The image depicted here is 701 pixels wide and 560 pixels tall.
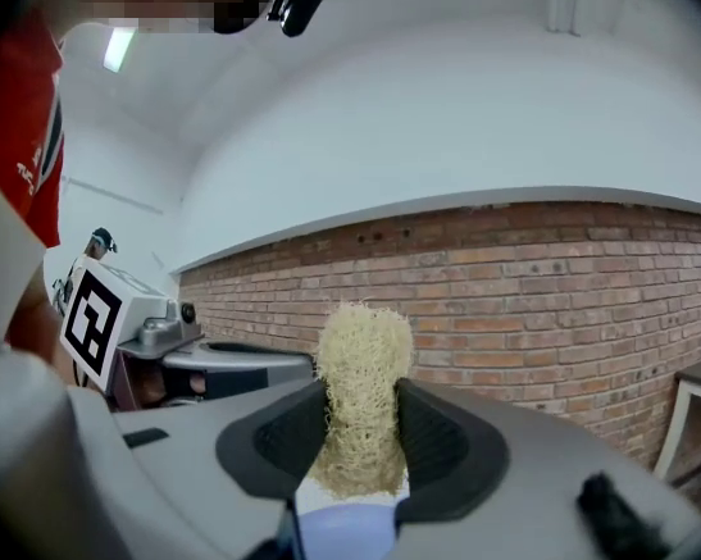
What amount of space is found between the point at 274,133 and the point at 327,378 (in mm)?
1498

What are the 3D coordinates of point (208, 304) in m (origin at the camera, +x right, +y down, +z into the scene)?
(-1.175, 0.195, 1.401)

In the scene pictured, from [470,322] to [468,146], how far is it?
60.9cm

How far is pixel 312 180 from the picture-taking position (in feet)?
2.702

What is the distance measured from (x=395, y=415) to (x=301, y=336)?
2.801 feet

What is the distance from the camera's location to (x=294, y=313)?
930 mm

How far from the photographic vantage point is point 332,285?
2.792ft

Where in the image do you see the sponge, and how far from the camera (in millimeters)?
[362,379], 95 millimeters

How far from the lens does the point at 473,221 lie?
24.13 inches

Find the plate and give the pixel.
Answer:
[347, 538]

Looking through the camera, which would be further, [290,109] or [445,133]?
[290,109]

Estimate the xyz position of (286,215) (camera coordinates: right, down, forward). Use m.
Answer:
(-0.300, -0.299, 0.862)

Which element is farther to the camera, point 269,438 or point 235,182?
point 235,182

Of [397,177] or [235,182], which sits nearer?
[397,177]

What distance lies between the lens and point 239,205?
1.101 metres

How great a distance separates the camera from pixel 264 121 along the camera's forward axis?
1199mm

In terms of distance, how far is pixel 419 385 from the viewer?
0.089 metres

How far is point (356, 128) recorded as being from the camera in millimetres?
759

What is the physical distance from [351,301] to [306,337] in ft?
0.935
